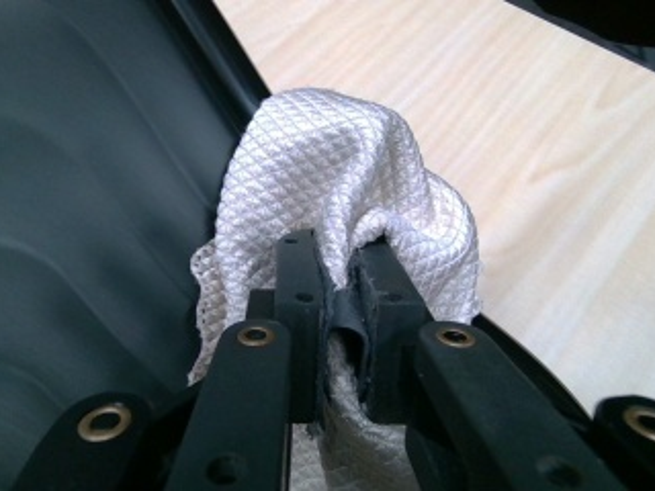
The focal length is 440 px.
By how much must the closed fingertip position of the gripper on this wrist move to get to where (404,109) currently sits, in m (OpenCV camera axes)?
(0.056, -0.108, 0.222)

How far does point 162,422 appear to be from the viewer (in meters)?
0.06

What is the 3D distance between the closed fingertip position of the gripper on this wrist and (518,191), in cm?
23.8

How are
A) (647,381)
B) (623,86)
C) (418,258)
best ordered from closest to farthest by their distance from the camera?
1. (418,258)
2. (647,381)
3. (623,86)

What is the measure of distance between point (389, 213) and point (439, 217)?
15mm

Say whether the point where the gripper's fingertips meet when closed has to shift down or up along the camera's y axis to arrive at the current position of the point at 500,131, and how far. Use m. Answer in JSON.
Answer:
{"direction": "up", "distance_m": 0.088}

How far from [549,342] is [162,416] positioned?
10.25 inches

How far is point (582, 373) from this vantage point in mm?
263

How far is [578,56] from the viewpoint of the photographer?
0.36m

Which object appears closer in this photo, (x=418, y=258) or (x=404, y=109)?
(x=418, y=258)

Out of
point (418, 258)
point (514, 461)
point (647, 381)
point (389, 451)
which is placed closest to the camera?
point (514, 461)

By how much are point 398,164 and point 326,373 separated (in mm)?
51

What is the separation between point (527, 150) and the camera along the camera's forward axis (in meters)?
0.32

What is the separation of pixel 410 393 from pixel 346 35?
0.35m

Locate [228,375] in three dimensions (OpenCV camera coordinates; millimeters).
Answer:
(-14, 18, 61)

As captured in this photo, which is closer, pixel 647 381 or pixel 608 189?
pixel 647 381

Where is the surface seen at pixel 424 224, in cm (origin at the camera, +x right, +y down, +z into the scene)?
(2.3, -0.5, 10.8)

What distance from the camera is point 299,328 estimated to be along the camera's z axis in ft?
0.25

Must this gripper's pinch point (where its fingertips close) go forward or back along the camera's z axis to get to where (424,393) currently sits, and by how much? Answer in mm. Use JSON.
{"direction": "back", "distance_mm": 41}

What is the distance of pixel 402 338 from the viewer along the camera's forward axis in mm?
79

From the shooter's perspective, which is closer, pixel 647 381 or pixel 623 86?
pixel 647 381

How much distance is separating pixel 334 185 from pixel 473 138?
25.4 cm

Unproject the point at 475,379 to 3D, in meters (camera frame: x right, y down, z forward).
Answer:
(0.020, 0.018, 0.062)

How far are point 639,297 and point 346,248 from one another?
0.26 m

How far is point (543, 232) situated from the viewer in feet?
0.98

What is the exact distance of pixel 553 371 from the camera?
0.863ft

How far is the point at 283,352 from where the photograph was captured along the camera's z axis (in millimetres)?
65
